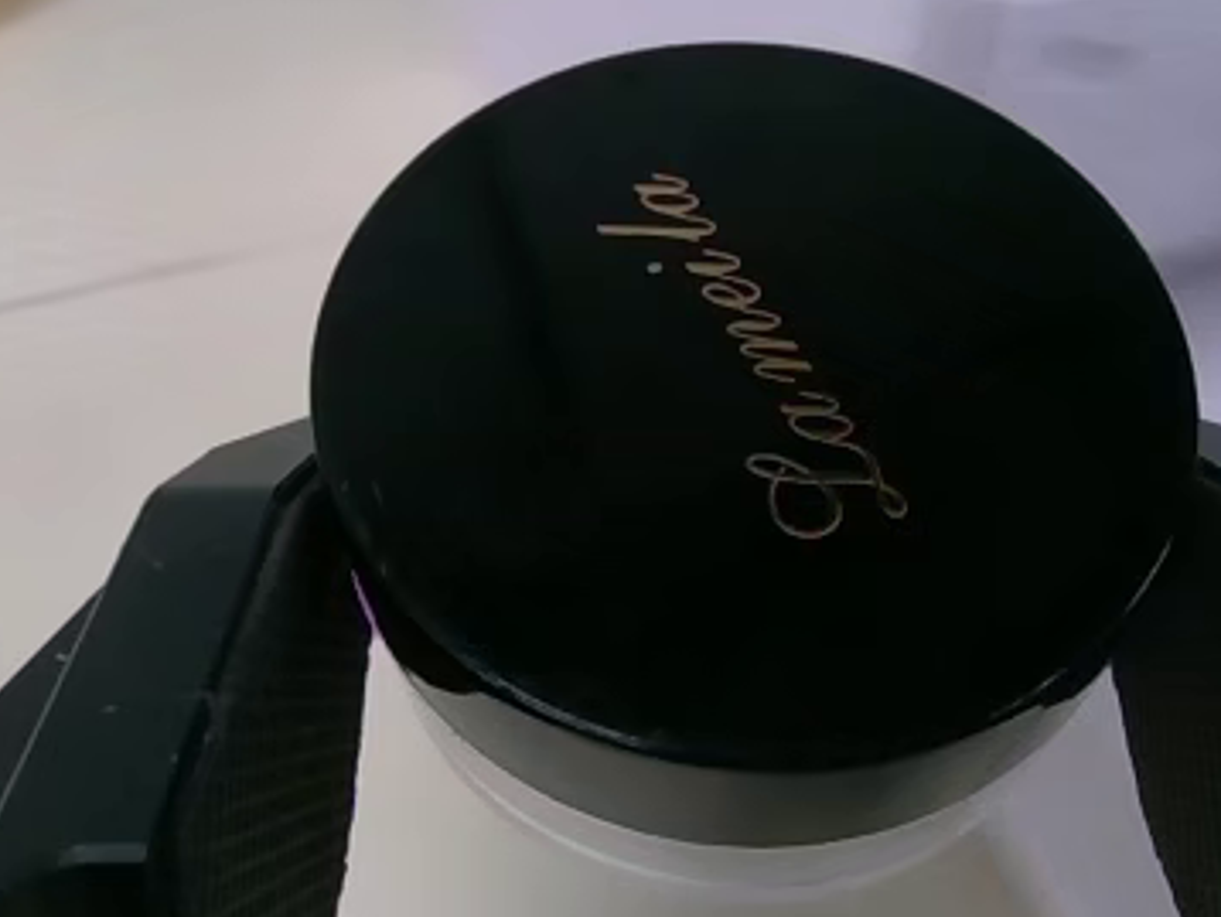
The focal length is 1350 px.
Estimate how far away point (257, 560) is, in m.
0.072
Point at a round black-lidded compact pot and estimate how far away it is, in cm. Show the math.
Location: (752, 397)
Opposite edges: (346, 252), (1109, 647)
Size in the image = √((1109 − 346)² + (647 − 252)²) = 859 px
Actual size ≈ 5.0 cm
Depth = focal length × actual size ÷ size in the image = 1350 × 5.0 ÷ 859 = 7.9 cm
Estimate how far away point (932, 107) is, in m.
0.092
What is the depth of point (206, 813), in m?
0.060
